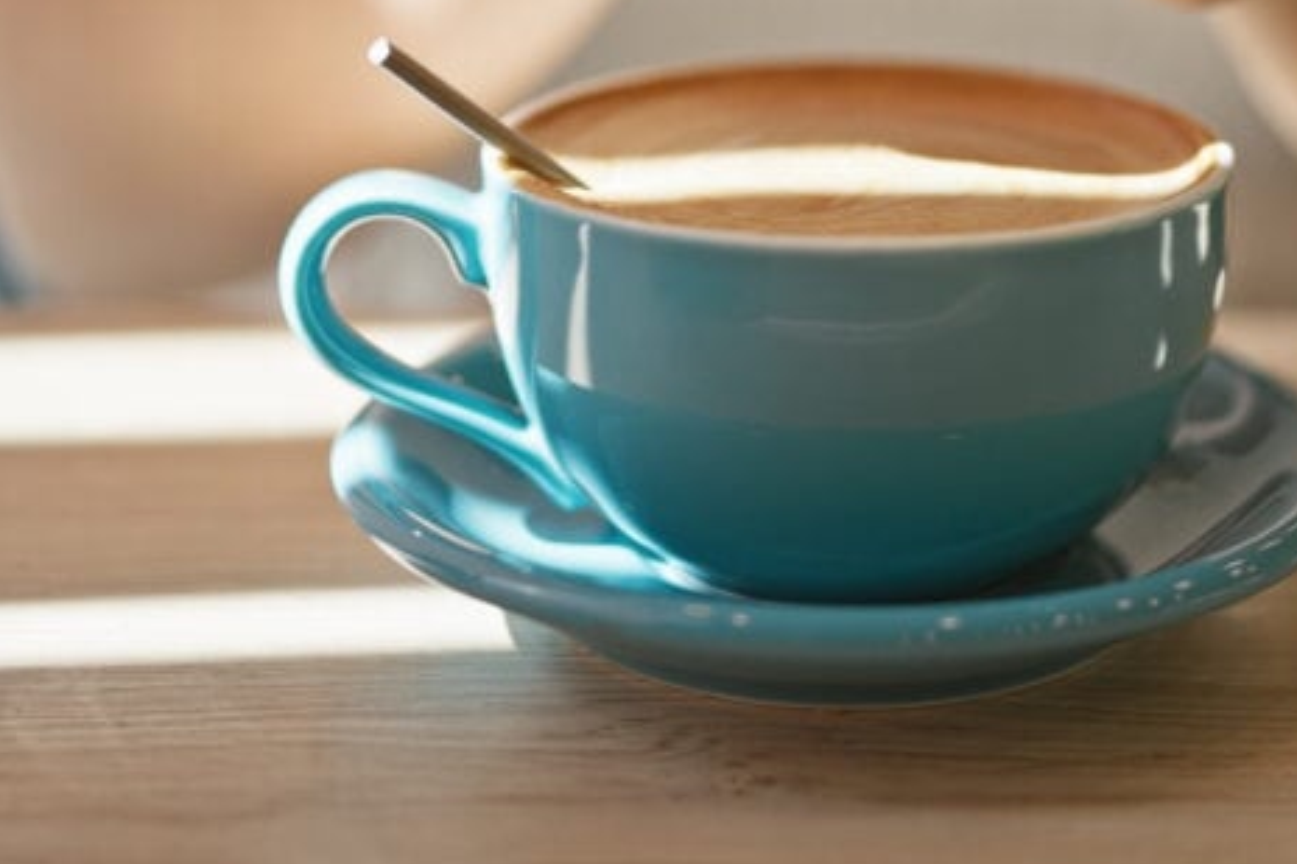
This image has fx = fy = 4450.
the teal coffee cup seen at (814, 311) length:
13.8 centimetres
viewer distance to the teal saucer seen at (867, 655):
64.4 centimetres
